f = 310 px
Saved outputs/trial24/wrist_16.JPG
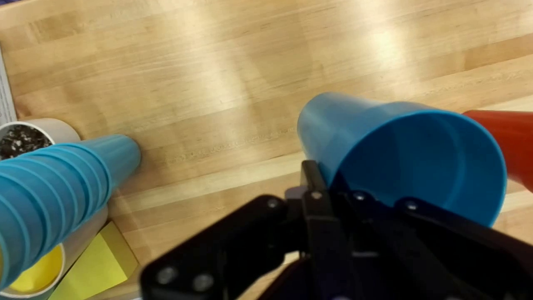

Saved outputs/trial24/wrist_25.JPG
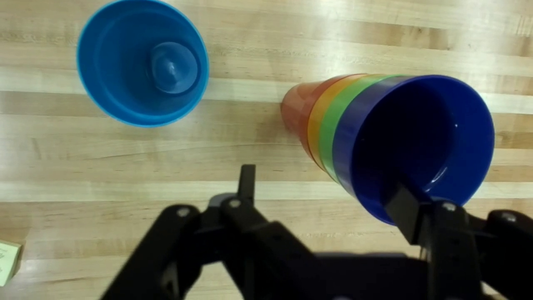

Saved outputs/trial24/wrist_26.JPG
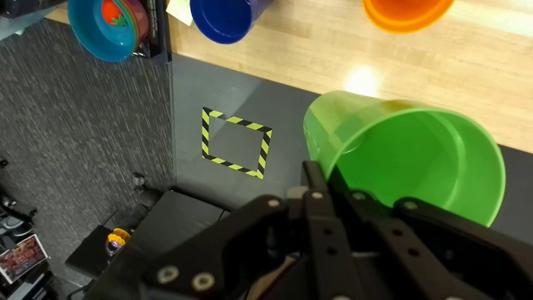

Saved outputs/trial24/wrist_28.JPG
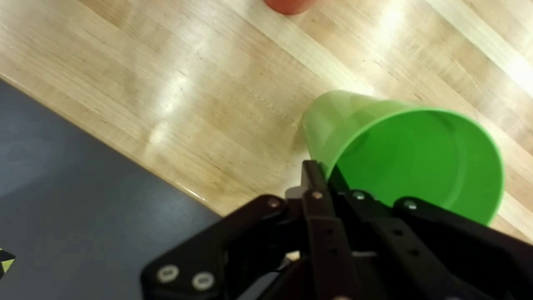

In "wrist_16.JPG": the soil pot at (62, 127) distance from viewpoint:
0.376 metres.
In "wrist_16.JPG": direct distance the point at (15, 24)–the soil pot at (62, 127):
0.134 metres.
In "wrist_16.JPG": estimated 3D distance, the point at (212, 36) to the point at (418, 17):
0.256 metres.
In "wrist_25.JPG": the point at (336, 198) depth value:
0.432 metres.
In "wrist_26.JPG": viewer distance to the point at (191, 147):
2.230 metres.
